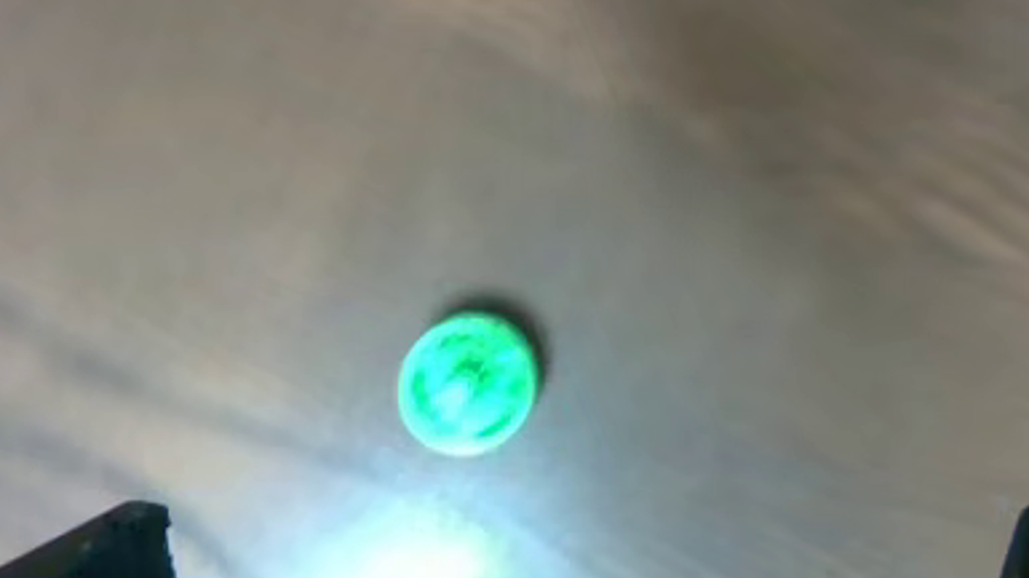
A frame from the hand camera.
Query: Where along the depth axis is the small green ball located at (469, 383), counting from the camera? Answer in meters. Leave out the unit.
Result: 0.338
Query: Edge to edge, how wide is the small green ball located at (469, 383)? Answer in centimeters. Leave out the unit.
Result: 5.8
